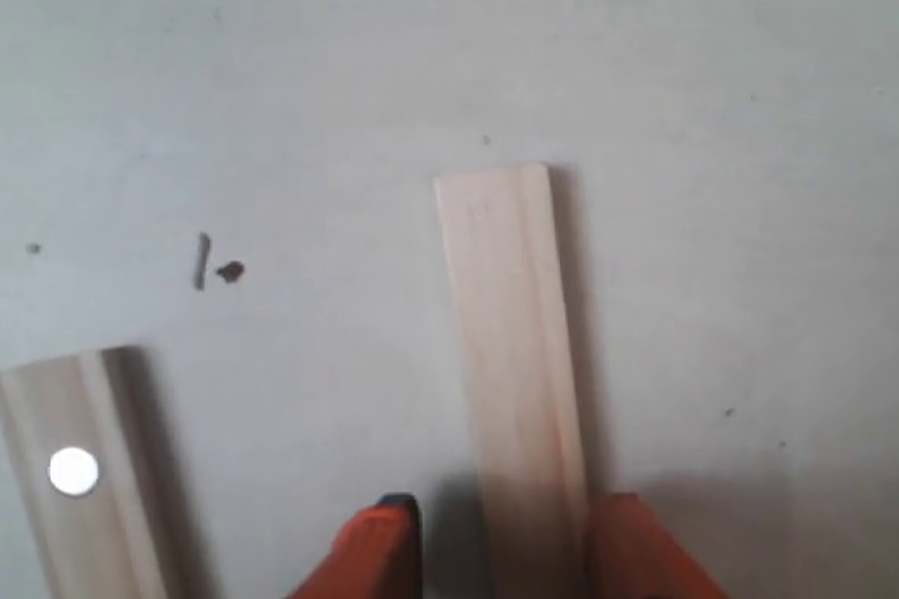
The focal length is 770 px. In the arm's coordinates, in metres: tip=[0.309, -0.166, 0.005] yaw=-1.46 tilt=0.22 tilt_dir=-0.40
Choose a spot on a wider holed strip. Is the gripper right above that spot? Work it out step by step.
Wider holed strip: pixel (89, 520)
Spot straight below the gripper: (510, 541)
Gap right in the picture ≈ -0.066 m
Gap up in the picture ≈ 0.003 m
Picture right, in the arm's axes = (cos(yaw), sin(yaw)) = (cos(-1.46), sin(-1.46)) = (0.111, -0.994)
Picture up, in the arm's axes = (-sin(yaw), cos(yaw)) = (0.994, 0.111)
Move = gap right × picture right + gap up × picture up = -0.066 × (0.111, -0.994) + 0.003 × (0.994, 0.111) = (-0.004, 0.066) m
Goal = tip + move = (0.309, -0.166) + (-0.004, 0.066) = (0.305, -0.100) m
Distance to move = √((-0.004)² + 0.066²) = 0.066 m
Lined up (within 0.02 m)? 0.066 ≥ 0.02, so no
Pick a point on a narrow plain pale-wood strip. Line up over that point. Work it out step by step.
Narrow plain pale-wood strip: pixel (508, 363)
Spot straight below the gripper: (510, 541)
Gap right in the picture ≈ 0.000 m
Gap up in the picture ≈ 0.027 m
Picture right, in the arm's axes = (cos(yaw), sin(yaw)) = (cos(-1.46), sin(-1.46)) = (0.111, -0.994)
Picture up, in the arm's axes = (-sin(yaw), cos(yaw)) = (0.994, 0.111)
Move = gap right × picture right + gap up × picture up = 0.000 × (0.111, -0.994) + 0.027 × (0.994, 0.111) = (0.027, 0.003) m
Goal = tip + move = (0.309, -0.166) + (0.027, 0.003) = (0.336, -0.163) m
Distance to move = √(0.027² + 0.003²) = 0.027 m
Already lined up (within 0.02 m)? 0.027 ≥ 0.02, so no
